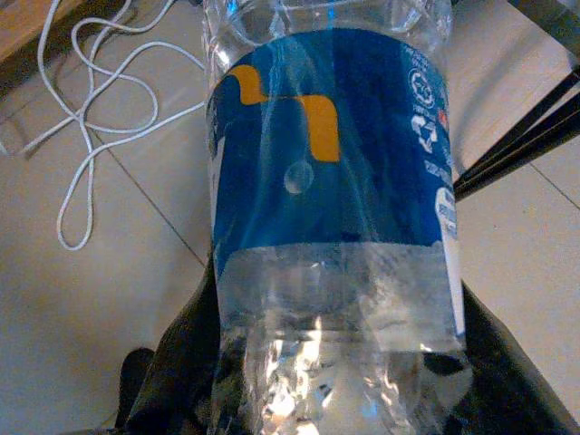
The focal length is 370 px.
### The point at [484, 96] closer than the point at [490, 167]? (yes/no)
No

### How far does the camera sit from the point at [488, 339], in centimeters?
Approx. 6.6 cm

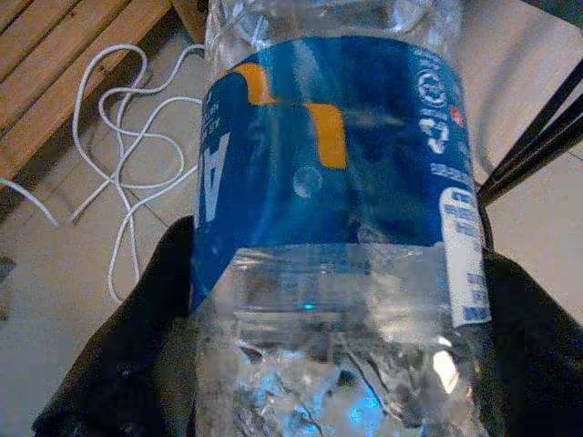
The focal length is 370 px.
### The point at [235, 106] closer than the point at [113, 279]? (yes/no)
Yes

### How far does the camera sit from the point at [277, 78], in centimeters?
Approx. 6.8 cm

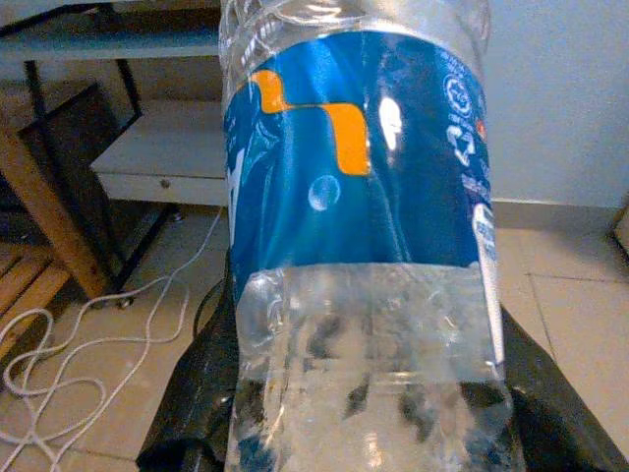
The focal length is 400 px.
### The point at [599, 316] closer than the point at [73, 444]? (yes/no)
No

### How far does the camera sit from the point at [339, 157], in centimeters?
Approx. 6.1 cm

